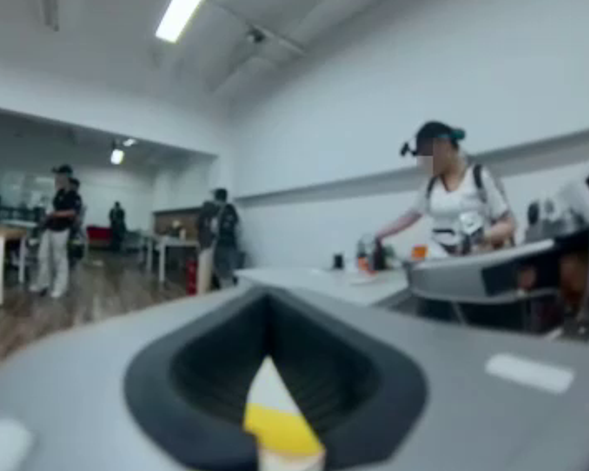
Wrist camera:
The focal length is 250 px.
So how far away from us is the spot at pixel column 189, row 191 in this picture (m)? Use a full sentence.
Looking through the camera, the spot at pixel column 189, row 191 is about 4.95 metres away.

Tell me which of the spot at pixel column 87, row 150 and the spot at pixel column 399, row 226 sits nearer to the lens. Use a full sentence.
Of the spot at pixel column 399, row 226 and the spot at pixel column 87, row 150, the one nearer the lens is the spot at pixel column 399, row 226.

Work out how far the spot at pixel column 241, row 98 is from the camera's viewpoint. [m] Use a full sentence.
Seen from the camera, the spot at pixel column 241, row 98 lies at a depth of 3.36 metres.

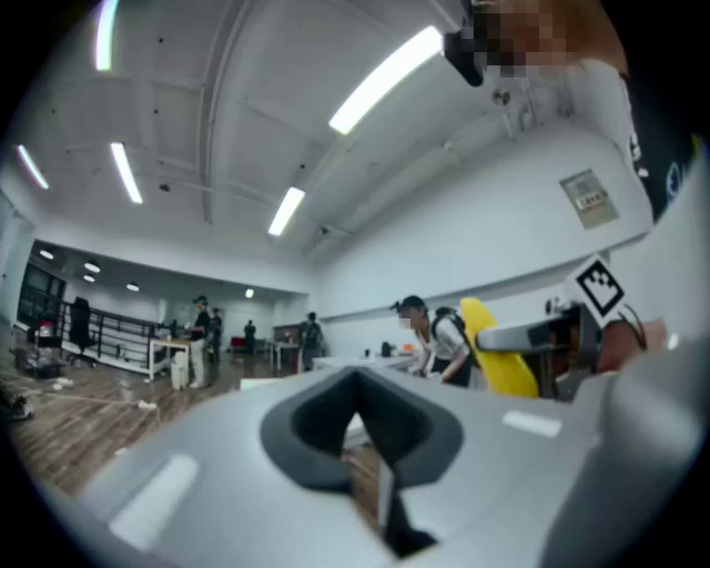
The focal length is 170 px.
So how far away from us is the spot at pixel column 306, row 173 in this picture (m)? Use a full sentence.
Looking through the camera, the spot at pixel column 306, row 173 is about 2.34 metres away.

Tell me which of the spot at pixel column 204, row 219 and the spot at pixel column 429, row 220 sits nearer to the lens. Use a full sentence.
Of the spot at pixel column 429, row 220 and the spot at pixel column 204, row 219, the one nearer the lens is the spot at pixel column 429, row 220.

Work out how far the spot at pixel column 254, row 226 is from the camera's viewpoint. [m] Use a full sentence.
Seen from the camera, the spot at pixel column 254, row 226 lies at a depth of 3.48 metres.

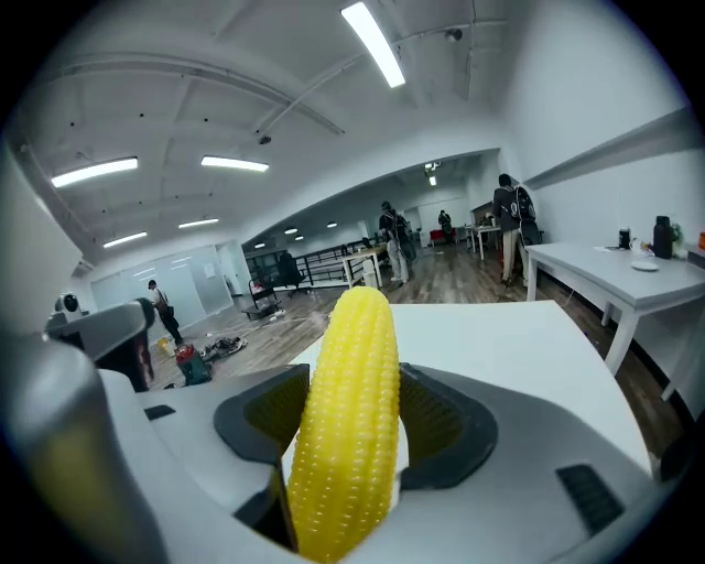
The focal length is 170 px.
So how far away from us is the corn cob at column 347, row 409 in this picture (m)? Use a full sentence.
Looking through the camera, the corn cob at column 347, row 409 is about 0.08 metres away.

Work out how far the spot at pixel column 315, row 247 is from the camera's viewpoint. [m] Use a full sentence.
Seen from the camera, the spot at pixel column 315, row 247 lies at a depth of 6.13 metres.

